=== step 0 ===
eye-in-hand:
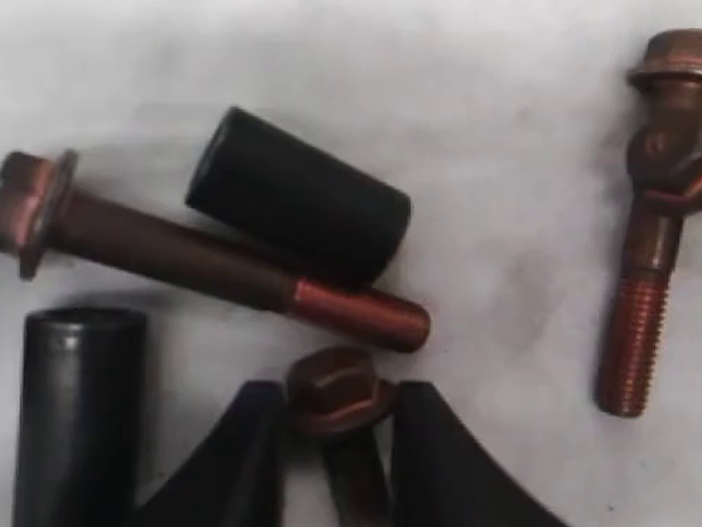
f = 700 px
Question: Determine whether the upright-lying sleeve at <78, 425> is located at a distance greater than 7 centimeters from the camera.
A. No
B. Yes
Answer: B

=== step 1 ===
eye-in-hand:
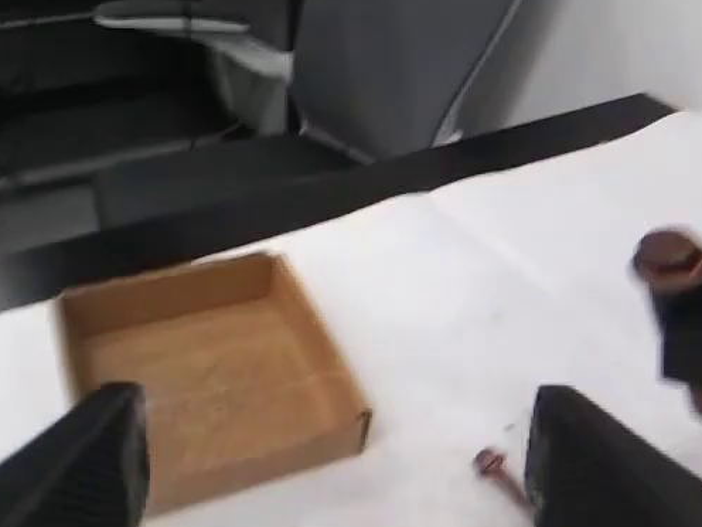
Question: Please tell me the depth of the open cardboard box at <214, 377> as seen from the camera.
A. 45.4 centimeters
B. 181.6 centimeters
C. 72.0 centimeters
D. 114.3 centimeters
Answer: A

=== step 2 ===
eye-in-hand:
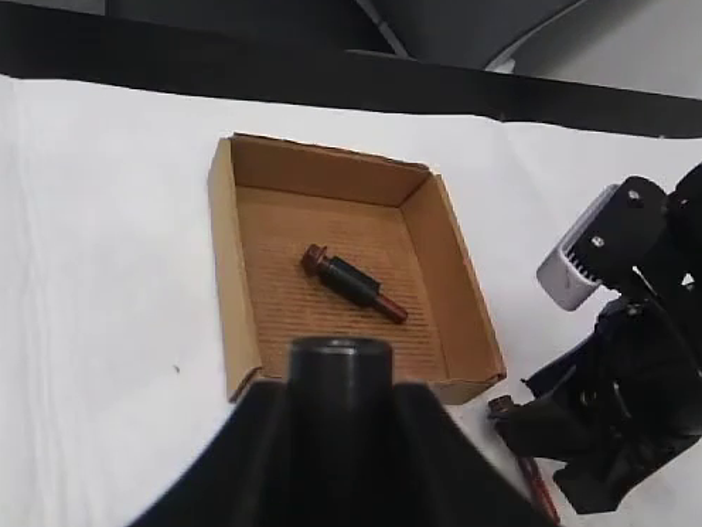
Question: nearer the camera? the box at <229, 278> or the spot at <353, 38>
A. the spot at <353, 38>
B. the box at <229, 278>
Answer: B

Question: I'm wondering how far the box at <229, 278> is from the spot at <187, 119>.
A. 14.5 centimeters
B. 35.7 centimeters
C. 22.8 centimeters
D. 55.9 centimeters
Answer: A

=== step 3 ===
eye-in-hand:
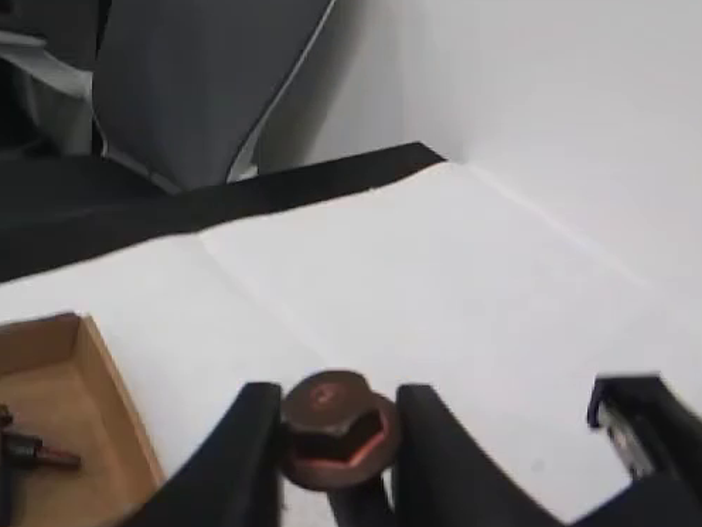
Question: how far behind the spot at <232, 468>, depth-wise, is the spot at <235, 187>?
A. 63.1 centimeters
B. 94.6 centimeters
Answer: A

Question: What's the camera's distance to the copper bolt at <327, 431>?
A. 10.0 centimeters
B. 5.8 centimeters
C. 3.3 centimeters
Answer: A

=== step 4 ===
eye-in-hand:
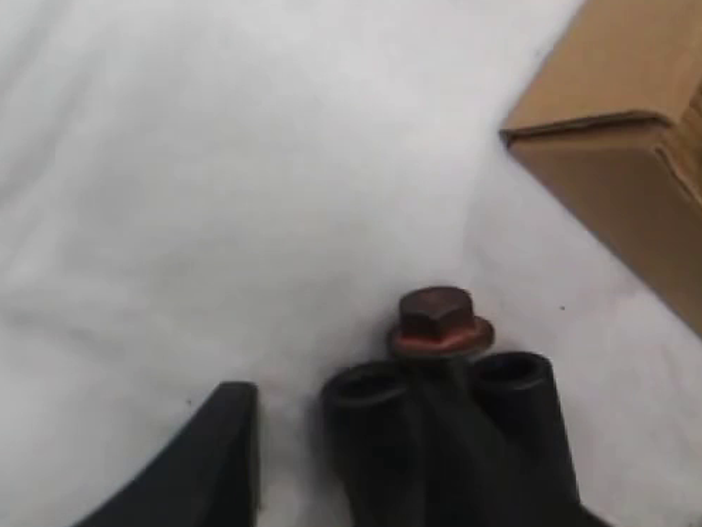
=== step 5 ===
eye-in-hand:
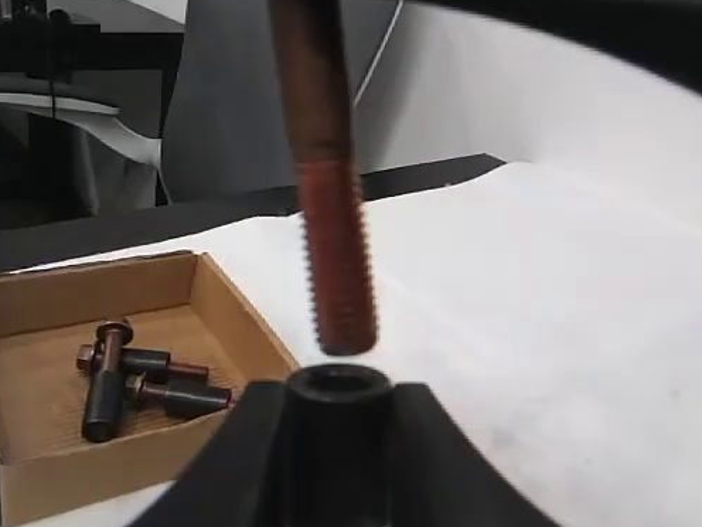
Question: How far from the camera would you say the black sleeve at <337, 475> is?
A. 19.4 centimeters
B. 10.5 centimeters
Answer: B

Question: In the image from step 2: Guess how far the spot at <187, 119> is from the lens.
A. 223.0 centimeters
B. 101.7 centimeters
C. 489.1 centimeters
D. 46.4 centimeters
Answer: D

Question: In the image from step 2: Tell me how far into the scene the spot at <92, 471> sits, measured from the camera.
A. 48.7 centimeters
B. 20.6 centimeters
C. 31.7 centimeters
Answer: C

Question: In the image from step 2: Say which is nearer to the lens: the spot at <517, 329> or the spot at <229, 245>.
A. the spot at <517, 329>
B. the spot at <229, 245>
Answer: B

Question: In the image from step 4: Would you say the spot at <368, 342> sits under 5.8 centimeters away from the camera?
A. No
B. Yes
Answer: A

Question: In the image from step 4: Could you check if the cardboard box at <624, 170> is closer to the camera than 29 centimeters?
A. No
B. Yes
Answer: B

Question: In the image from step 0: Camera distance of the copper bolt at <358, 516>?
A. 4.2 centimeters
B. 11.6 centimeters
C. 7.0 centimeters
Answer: B

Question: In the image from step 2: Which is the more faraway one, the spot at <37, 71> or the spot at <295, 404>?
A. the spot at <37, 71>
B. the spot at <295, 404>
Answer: A

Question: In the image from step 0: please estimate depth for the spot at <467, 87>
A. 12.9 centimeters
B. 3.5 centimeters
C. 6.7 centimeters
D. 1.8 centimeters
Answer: A

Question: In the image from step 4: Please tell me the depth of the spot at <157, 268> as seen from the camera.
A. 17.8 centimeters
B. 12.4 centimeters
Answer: B

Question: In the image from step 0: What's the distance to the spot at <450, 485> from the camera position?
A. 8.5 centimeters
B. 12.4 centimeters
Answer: A

